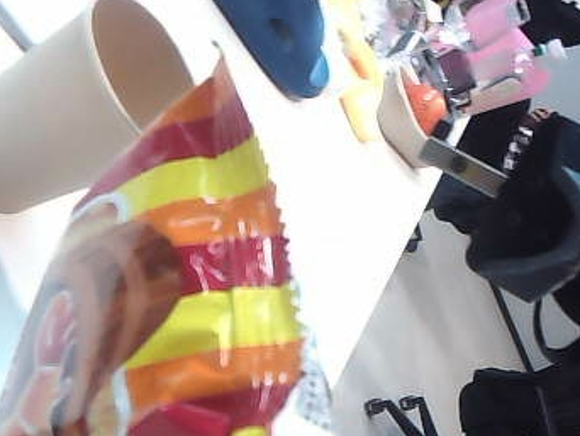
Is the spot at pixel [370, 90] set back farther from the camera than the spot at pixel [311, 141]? yes
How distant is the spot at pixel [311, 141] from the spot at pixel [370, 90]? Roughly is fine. approx. 196 millimeters
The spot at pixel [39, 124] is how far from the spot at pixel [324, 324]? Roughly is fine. approx. 374 millimeters
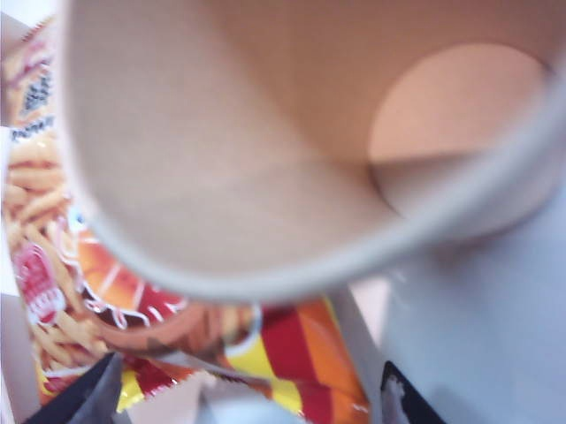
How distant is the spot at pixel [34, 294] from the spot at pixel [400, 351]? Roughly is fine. approx. 123 millimeters
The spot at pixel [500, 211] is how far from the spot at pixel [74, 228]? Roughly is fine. approx. 125 millimeters
